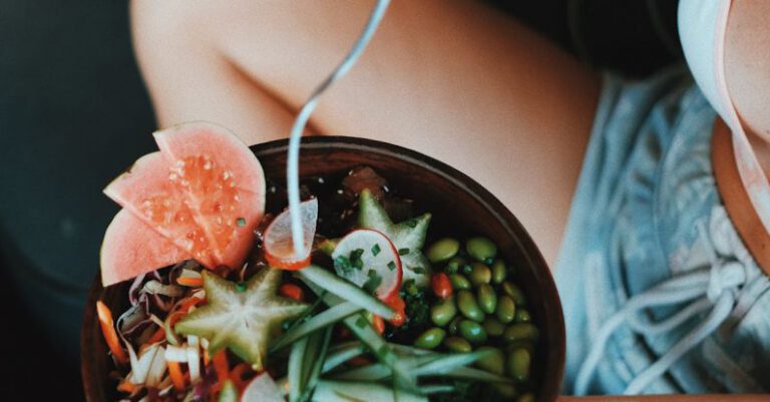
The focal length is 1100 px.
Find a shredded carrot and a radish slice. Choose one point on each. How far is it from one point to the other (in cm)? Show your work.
Shredded carrot: pixel (110, 332), depth ≈ 38.3 cm
Radish slice: pixel (369, 262), depth ≈ 39.9 cm
Difference across the image ≈ 9.3 cm
Depth difference = 39.9 - 38.3 = 1.6 cm
Straight-line distance = √(difference across the image² + depth difference²) = √(9.3² + 1.6²) = 9.4 cm
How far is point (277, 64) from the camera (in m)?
0.519
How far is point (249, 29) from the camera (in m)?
0.519
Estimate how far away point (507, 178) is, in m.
0.518
